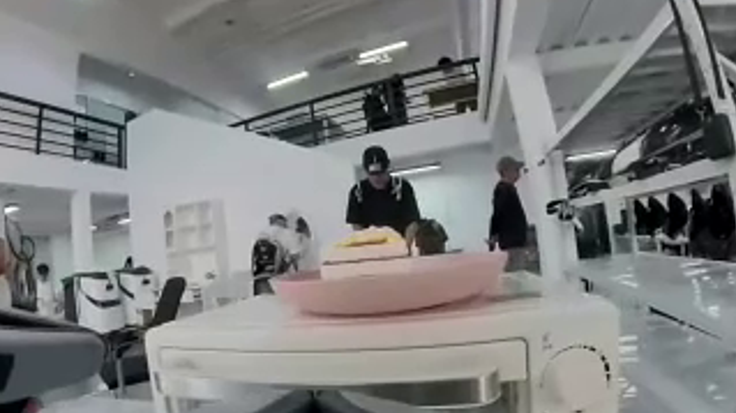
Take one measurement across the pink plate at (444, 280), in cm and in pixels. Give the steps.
True size ≈ 18.9 cm
Edges: (286, 301), (499, 273)
Size in the image = √((499 − 286)² + (301 − 273)²) = 215 px
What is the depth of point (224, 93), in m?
7.775
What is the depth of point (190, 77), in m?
6.884
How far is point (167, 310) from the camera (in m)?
2.120
